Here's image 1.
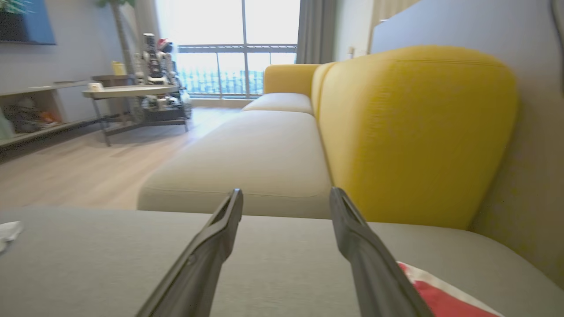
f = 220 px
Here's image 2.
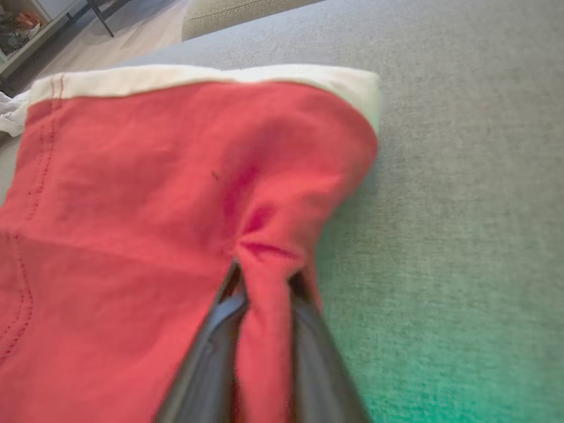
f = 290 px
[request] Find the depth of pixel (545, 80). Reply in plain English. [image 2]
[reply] By my estimate, pixel (545, 80) is 12 cm from the camera.
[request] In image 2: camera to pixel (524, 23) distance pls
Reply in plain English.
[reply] The range from the camera to pixel (524, 23) is 15 cm.
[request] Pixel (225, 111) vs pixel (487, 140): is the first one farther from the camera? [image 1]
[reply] yes
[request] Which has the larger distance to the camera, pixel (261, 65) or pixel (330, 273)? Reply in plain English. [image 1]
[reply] Of pixel (261, 65) and pixel (330, 273), the more distant from the viewpoint is pixel (261, 65).
